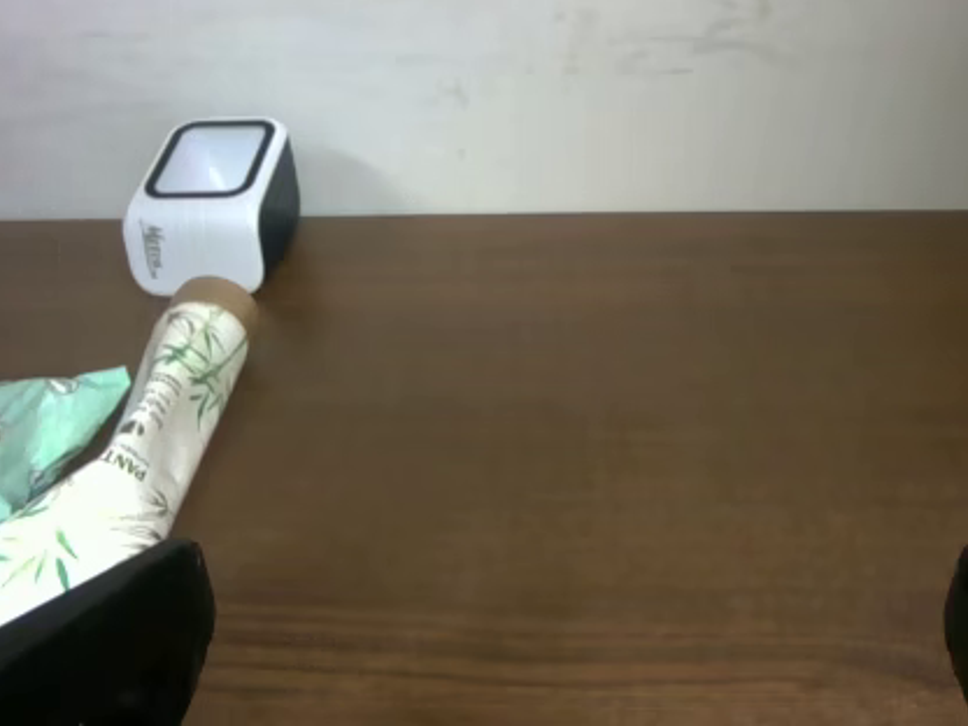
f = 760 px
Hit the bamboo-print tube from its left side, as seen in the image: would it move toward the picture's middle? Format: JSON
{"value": "yes"}
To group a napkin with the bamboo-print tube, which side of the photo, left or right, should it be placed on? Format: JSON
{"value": "left"}
